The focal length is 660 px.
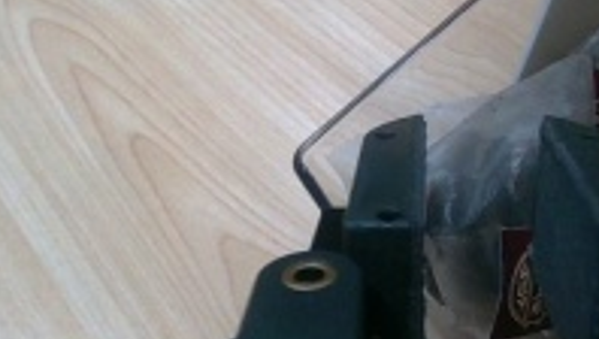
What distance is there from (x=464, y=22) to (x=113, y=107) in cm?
14.9

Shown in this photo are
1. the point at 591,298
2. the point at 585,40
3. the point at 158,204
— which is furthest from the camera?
the point at 158,204

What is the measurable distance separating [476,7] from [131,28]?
15.1 cm

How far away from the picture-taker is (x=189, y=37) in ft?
0.945

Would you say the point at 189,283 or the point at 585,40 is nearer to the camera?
the point at 585,40

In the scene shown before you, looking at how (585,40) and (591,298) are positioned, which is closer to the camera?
(591,298)

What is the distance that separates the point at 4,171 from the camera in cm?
24.7

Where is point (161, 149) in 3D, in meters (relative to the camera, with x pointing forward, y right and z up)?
(0.247, -0.048, 0.007)

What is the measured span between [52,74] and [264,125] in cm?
9.0

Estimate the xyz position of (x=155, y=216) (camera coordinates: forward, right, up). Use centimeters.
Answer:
(22.8, -4.6, -1.5)

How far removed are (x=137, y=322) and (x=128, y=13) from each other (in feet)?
0.496

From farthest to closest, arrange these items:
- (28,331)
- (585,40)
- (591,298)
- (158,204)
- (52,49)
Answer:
1. (52,49)
2. (158,204)
3. (28,331)
4. (585,40)
5. (591,298)

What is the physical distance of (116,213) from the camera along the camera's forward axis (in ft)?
0.755

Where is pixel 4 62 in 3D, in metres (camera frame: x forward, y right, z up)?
(0.285, -0.115, 0.043)

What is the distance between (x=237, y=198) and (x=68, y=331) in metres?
0.063

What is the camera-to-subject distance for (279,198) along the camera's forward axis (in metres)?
0.228

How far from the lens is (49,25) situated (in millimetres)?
299

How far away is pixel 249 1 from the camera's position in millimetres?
303

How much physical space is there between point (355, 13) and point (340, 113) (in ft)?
0.238

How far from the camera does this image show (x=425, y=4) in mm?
293

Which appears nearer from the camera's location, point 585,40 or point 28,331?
point 585,40

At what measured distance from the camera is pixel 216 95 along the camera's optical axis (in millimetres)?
264

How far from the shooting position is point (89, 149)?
25.0cm
